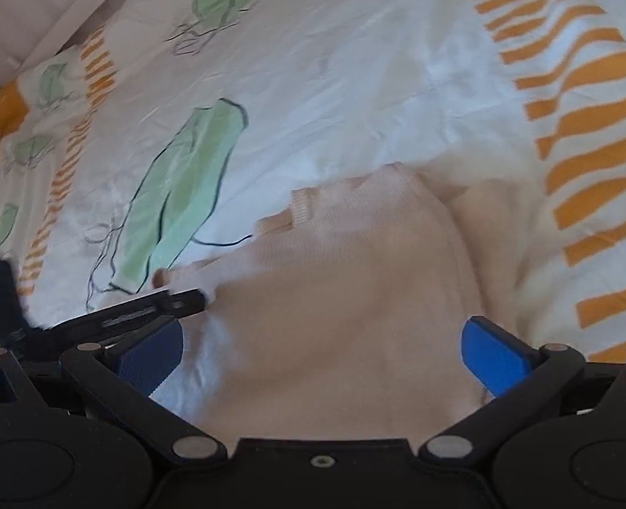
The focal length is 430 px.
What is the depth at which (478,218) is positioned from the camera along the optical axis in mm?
213

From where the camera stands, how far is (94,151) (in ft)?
2.361

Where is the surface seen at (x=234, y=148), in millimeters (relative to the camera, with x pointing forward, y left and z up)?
(412, 77, 103)

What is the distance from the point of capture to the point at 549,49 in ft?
0.806

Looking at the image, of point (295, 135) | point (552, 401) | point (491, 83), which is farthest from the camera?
point (295, 135)

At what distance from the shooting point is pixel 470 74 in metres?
0.283

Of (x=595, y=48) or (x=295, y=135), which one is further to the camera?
(x=295, y=135)

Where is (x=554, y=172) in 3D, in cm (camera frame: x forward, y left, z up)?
(20.9, -13.3, 4.3)

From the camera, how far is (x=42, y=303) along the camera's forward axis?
56.8 cm

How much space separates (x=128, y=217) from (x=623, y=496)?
56.1cm

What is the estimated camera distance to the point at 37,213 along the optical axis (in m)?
0.760

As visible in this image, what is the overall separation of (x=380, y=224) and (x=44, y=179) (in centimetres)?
84.7

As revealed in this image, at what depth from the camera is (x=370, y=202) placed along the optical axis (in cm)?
26.5

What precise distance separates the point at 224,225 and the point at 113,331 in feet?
0.501

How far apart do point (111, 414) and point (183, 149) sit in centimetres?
48.6

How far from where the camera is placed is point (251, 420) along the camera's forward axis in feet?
0.796

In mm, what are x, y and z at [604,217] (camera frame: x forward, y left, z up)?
(180, -145, 16)

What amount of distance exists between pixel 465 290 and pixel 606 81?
161 mm

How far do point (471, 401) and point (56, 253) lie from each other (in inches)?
26.02

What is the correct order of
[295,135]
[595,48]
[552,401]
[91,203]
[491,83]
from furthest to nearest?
[91,203], [295,135], [491,83], [595,48], [552,401]

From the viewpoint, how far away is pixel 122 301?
42.3 cm

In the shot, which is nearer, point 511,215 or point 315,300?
point 511,215

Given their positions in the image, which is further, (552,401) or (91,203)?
(91,203)
